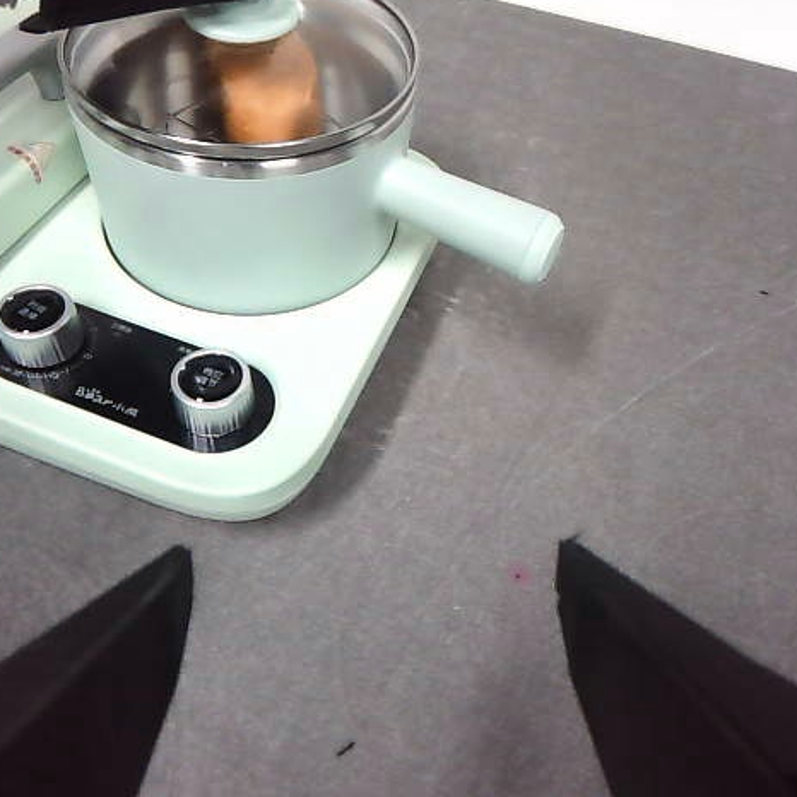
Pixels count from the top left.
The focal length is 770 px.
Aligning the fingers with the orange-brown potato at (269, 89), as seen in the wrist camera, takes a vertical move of 0.07 m up.
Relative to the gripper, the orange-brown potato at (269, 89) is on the left.
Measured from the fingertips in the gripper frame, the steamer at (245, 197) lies 0.05 m left, 0.03 m up and 0.21 m forward.
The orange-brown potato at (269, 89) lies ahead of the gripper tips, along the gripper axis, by 0.26 m.
